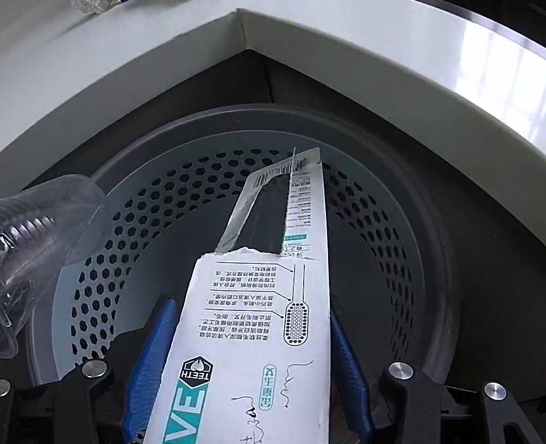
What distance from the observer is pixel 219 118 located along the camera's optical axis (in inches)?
9.40

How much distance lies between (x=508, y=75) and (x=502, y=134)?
47mm

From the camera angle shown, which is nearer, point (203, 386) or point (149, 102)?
point (203, 386)

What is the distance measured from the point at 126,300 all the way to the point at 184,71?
0.667 feet

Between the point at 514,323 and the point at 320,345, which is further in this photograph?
the point at 514,323

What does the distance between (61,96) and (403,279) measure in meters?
0.259

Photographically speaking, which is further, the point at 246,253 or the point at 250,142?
the point at 250,142

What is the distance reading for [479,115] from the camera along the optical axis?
112 mm

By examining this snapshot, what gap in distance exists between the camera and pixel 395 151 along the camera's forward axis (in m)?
0.189

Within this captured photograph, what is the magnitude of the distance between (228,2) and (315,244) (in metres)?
0.213

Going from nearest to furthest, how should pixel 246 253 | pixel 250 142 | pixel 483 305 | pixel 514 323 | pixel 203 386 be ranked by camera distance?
pixel 203 386 → pixel 246 253 → pixel 514 323 → pixel 483 305 → pixel 250 142

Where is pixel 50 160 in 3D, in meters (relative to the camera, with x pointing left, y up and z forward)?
(0.158, 0.045, 0.198)

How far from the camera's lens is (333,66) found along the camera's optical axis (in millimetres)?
175

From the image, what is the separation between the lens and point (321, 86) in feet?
0.702

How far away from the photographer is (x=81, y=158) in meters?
0.218

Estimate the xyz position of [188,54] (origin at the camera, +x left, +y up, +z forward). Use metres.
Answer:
(0.059, 0.122, 0.215)

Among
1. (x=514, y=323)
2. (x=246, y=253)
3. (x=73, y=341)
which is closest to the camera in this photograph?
(x=246, y=253)

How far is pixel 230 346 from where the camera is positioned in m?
0.102

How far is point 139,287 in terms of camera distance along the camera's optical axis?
11.57 inches

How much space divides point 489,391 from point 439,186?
130mm

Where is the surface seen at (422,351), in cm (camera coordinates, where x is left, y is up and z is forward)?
(-6.9, -5.8, 13.3)

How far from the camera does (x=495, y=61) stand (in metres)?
0.130

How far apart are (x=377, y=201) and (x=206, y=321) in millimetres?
147
